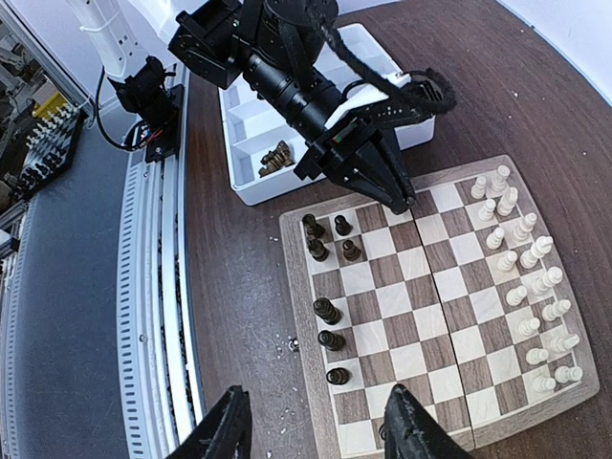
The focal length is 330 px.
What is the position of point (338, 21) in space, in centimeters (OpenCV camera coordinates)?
(5.8, -42.5, 57.8)

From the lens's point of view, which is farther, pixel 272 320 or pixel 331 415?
pixel 272 320

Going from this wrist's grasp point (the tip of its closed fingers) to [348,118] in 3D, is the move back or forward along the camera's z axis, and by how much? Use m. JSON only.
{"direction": "forward", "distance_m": 0.155}

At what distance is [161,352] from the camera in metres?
0.36

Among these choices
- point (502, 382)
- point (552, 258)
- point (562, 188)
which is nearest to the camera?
point (502, 382)

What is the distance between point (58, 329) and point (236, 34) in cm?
51.9

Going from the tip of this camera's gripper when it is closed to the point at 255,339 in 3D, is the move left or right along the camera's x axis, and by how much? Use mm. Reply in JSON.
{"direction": "left", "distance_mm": 62}

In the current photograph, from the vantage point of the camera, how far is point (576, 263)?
0.28 m

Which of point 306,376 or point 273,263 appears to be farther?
point 273,263

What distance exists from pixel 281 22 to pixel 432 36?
42.9cm

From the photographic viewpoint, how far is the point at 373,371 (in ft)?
0.90

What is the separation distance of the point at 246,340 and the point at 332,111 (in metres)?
0.26

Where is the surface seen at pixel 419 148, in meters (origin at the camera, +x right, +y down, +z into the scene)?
(0.140, -0.101, 0.397)

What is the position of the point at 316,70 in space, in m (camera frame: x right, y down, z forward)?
(0.005, -0.142, 0.271)

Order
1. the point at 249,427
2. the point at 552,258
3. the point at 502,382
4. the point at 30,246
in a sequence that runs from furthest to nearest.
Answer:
the point at 30,246, the point at 552,258, the point at 502,382, the point at 249,427

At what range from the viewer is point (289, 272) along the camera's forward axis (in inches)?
13.42

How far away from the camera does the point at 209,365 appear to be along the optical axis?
1.112 ft

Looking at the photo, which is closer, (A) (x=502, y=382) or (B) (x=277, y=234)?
(A) (x=502, y=382)

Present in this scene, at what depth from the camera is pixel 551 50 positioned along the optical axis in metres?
0.42

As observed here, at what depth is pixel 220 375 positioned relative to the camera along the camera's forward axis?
0.33 meters

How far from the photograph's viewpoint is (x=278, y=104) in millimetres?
282

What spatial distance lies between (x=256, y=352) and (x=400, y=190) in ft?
0.74

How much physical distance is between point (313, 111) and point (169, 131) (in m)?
0.36

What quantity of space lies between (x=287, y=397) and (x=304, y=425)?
1.37 inches

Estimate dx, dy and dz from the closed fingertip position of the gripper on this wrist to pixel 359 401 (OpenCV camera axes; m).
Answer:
(0.042, 0.105, 0.174)

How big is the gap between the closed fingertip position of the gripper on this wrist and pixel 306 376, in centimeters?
21.6

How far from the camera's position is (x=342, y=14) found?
23.13 inches
